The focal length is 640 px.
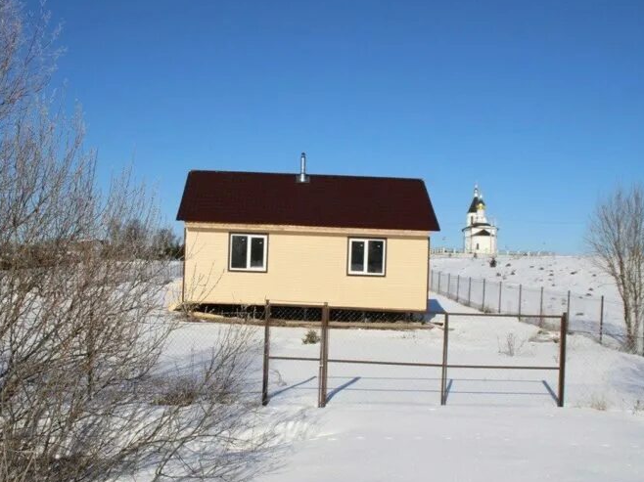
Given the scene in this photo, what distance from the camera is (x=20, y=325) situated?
5.19m

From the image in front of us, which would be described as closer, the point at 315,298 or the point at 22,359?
the point at 22,359

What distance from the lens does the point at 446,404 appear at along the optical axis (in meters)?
9.82

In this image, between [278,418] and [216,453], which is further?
[278,418]

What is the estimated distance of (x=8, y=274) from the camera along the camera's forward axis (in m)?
5.15

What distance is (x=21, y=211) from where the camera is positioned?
5.10 m

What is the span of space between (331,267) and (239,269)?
284 cm

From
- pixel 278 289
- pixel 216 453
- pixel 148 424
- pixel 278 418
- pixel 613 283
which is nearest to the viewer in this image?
pixel 148 424

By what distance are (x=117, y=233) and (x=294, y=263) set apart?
14.1 metres

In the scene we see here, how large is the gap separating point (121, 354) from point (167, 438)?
104 centimetres

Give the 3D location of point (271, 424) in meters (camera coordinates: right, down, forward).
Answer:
(-0.67, 2.43, 8.47)

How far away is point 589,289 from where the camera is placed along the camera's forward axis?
38429 millimetres

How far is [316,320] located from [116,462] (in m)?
14.9

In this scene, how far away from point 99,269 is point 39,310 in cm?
57

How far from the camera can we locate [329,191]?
21826 mm

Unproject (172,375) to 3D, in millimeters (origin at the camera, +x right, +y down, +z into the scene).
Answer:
(-2261, 2046, 9707)

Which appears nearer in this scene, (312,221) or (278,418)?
(278,418)

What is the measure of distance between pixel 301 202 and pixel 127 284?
15378mm

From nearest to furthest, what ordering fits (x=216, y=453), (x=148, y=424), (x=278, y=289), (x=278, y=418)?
1. (x=148, y=424)
2. (x=216, y=453)
3. (x=278, y=418)
4. (x=278, y=289)

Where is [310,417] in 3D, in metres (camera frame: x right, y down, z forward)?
(-0.16, 2.44, 8.82)

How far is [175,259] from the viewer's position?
22.6 feet

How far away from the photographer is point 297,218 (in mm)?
20019

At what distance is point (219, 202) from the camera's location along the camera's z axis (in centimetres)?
2051
